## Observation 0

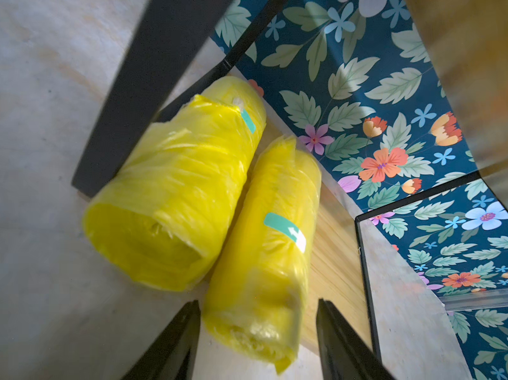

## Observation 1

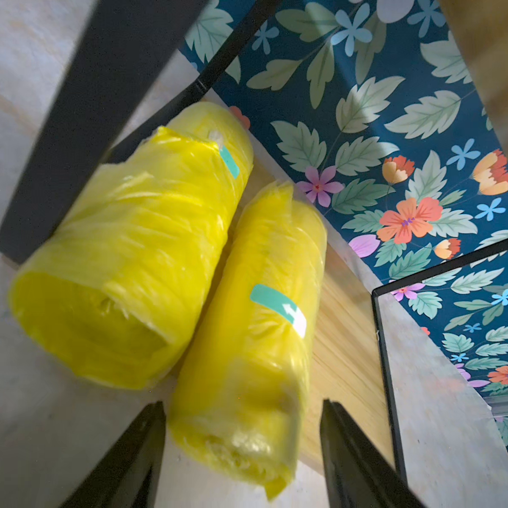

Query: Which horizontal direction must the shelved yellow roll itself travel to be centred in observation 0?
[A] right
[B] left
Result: [A] right
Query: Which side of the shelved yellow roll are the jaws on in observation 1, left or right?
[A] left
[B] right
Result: [B] right
